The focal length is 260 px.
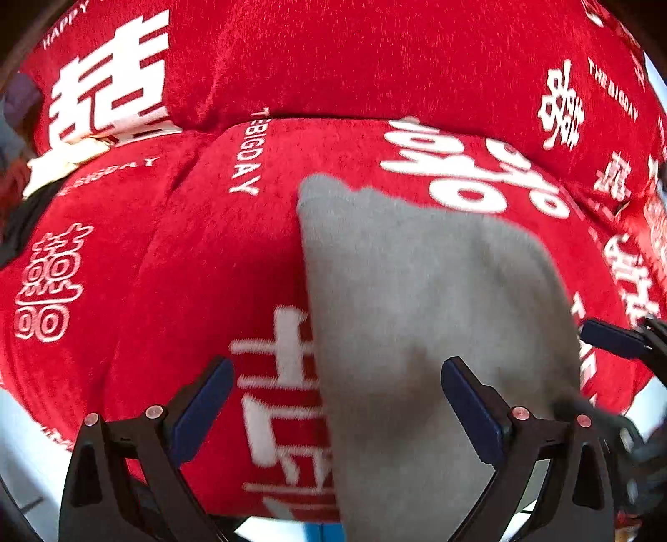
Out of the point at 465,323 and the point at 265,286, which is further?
the point at 265,286

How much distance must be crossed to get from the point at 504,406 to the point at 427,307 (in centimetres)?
8.7

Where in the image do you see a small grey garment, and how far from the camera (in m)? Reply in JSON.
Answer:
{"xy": [425, 316], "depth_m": 0.146}

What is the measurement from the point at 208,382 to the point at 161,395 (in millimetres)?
125

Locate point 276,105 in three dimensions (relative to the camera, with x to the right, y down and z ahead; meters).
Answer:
(-0.092, -0.280, 0.328)

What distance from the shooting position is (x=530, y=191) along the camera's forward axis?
30.9 centimetres

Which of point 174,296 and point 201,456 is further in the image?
point 174,296

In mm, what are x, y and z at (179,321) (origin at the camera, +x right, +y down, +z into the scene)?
(-126, 30, 181)

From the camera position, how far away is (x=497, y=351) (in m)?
0.138

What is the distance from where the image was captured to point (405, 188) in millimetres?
264

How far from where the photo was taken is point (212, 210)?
0.780ft

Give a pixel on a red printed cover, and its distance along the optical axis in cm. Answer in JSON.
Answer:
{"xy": [199, 250], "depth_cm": 21.2}

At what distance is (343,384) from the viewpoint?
12.3cm

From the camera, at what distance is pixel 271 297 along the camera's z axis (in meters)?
0.189

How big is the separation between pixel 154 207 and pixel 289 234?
0.205 m

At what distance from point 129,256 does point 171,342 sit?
0.462ft

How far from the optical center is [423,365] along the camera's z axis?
130mm

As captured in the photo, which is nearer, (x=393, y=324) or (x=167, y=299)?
(x=393, y=324)

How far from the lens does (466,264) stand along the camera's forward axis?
171mm
